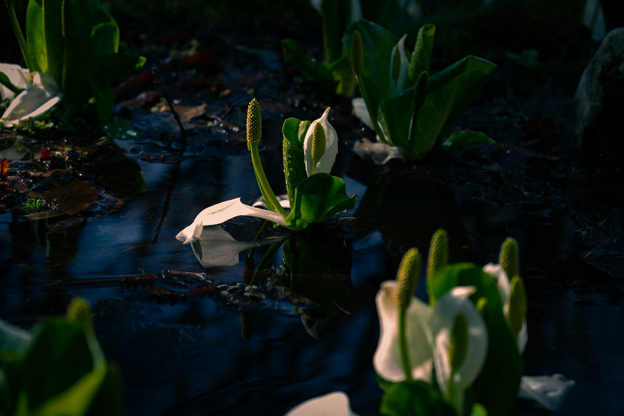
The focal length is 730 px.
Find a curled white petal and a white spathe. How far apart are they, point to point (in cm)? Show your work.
Curled white petal: at (223, 216), depth ≈ 90.6 cm
White spathe: at (444, 340), depth ≈ 60.6 cm
Difference in the image plane ≈ 24.2 cm
Depth difference = 90.6 − 60.6 = 30.0 cm
Straight-line distance = √(difference in the image plane² + depth difference²) = √(24.2² + 30.0²) = 38.5 cm
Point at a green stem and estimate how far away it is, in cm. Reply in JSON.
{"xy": [264, 180], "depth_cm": 93.6}
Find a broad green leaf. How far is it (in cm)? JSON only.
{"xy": [436, 105], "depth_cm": 115.9}
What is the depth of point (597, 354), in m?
0.776
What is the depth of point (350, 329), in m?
0.800
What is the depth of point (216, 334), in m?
0.786
